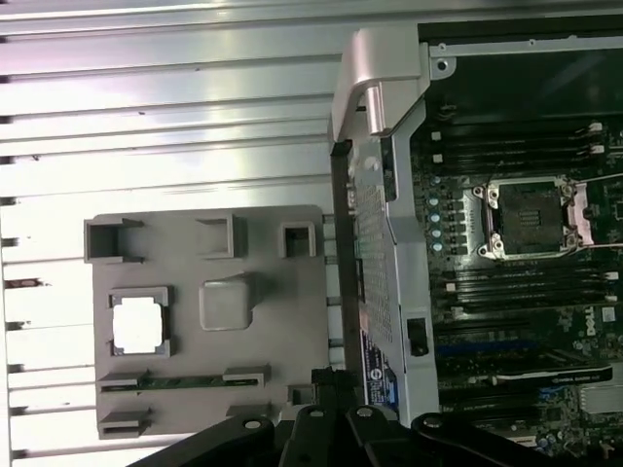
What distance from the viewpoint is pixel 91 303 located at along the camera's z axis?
363mm

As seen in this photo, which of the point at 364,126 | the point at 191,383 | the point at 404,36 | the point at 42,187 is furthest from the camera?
the point at 42,187

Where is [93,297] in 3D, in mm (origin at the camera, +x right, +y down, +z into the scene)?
(-203, 55, 357)

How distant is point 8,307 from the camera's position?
1.186 ft

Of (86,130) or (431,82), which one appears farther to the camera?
(86,130)

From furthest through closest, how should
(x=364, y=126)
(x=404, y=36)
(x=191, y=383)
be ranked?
1. (x=191, y=383)
2. (x=364, y=126)
3. (x=404, y=36)

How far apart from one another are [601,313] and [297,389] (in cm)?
29.3

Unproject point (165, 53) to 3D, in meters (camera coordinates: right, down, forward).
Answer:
(-0.143, -0.181, 0.375)

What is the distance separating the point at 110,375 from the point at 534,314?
0.395 m

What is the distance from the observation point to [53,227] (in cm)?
36.6

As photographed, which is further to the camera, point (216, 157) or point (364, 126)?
point (216, 157)

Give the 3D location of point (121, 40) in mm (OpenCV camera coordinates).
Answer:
(-187, -195, 374)

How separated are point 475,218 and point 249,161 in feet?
0.721

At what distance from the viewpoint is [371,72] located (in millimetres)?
207

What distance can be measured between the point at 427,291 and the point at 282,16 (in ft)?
1.044

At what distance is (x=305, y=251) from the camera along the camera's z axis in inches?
14.05

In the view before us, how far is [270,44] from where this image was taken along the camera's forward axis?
0.377m

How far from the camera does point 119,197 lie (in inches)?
14.50

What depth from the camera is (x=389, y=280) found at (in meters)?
0.221

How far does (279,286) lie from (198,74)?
0.222 metres

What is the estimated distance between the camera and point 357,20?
37.9 centimetres

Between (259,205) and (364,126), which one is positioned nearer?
(364,126)

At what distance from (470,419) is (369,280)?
0.591 feet
